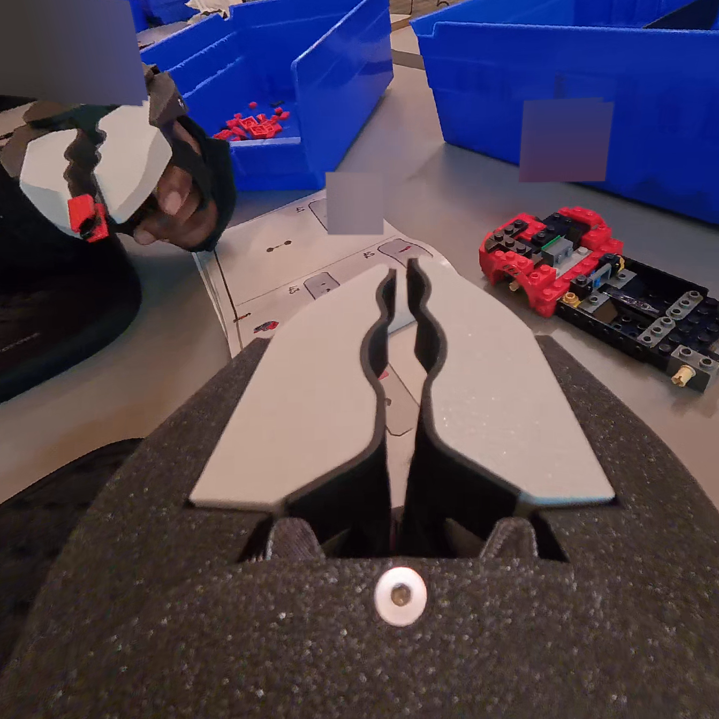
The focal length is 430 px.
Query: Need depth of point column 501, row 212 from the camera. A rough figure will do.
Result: About 29 cm.
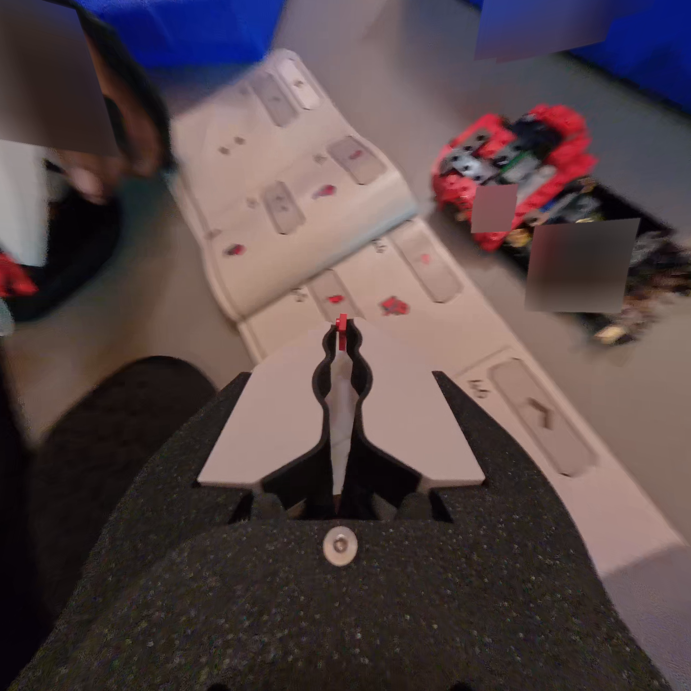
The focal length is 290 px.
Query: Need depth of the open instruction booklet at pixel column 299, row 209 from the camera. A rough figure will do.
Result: About 17 cm.
